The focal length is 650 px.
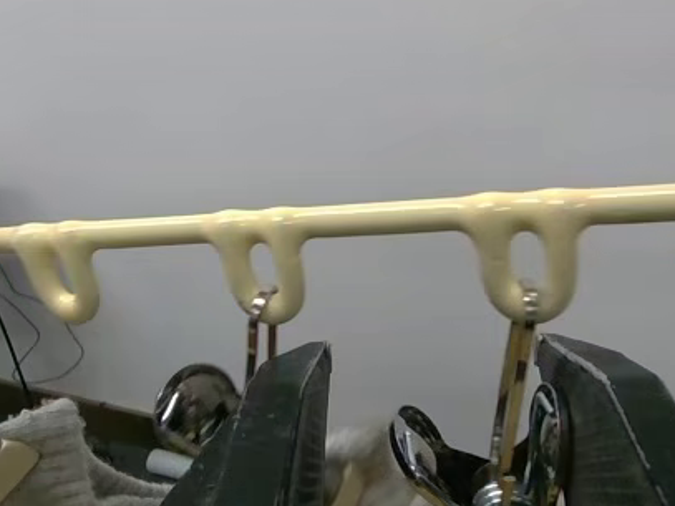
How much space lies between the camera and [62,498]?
148 millimetres

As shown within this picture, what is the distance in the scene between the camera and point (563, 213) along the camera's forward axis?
8.7 centimetres

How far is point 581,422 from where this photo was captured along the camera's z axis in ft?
0.279

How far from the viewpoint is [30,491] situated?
0.145 meters

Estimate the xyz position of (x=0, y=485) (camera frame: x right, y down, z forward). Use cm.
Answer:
(-7.3, 5.1, 14.2)

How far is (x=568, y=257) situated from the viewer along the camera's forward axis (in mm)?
88

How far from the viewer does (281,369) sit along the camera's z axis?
0.087 m

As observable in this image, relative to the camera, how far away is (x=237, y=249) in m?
0.130

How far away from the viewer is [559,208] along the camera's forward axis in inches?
3.44

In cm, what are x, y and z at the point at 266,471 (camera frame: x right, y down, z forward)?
(-0.7, 2.3, 6.7)

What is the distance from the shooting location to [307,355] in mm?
94
